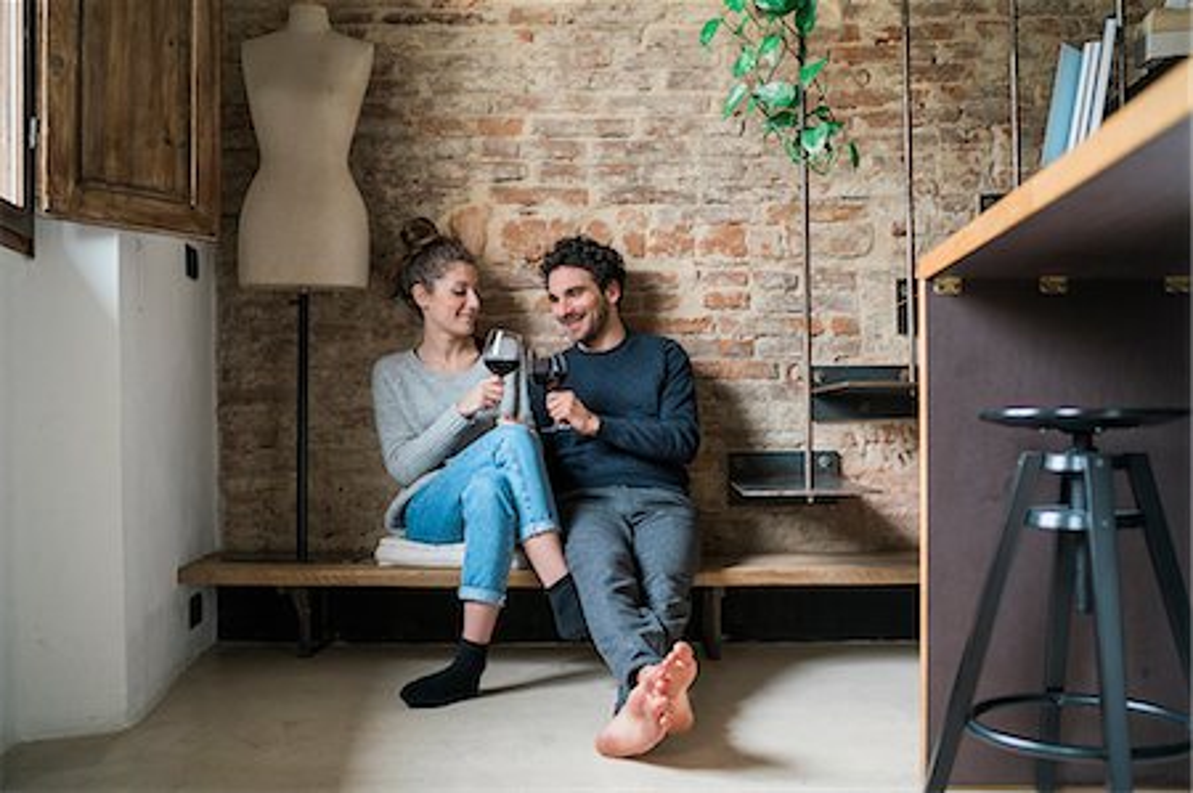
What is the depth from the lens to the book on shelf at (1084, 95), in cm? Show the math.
Edge pixels: (1091, 41), (1073, 147)
Real size across the line of sight ~ 21.2 cm
Apparent size = sqrt((1091 - 1073)**2 + (147 - 41)**2) = 108 px
Focal length ~ 1130 px
Distance = focal length * real size / apparent size = 1130 * 21.2 / 108 = 221.8 cm
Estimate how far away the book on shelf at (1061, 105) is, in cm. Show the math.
Edge pixels: (1067, 42), (1047, 166)
Real size across the line of sight ~ 25.1 cm
Apparent size = sqrt((1067 - 1047)**2 + (166 - 42)**2) = 126 px
Distance = focal length * real size / apparent size = 1130 * 25.1 / 126 = 225.1 cm
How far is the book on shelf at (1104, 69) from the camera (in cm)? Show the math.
Edge pixels: (1113, 18), (1092, 133)
Real size across the line of sight ~ 22.8 cm
Apparent size = sqrt((1113 - 1092)**2 + (133 - 18)**2) = 117 px
Distance = focal length * real size / apparent size = 1130 * 22.8 / 117 = 220.2 cm
